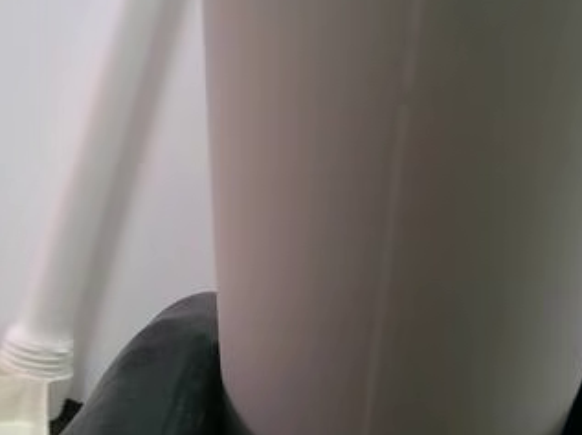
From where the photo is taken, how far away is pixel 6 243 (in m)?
0.506

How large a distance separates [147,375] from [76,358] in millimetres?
468

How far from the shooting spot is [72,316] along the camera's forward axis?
0.500 metres

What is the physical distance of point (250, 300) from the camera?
6.0 cm

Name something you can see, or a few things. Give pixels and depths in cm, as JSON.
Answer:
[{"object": "thick white table leg", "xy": [456, 178], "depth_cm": 5.4}]

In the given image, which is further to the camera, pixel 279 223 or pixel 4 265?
pixel 4 265

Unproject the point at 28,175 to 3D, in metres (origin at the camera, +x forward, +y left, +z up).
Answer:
(0.504, 0.178, 0.029)

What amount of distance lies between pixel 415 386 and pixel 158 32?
46.9 cm

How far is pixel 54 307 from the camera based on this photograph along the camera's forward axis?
494mm

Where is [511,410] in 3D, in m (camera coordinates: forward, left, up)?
(0.060, -0.018, -0.016)

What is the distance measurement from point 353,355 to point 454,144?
0.70 inches

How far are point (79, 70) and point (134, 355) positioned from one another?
46.3cm

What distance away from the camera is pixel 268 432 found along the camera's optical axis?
0.064 metres

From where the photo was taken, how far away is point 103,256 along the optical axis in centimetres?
50.7

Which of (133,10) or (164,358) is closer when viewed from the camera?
(164,358)

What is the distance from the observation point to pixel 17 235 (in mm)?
506

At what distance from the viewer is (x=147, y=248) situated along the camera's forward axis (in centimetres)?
51.2
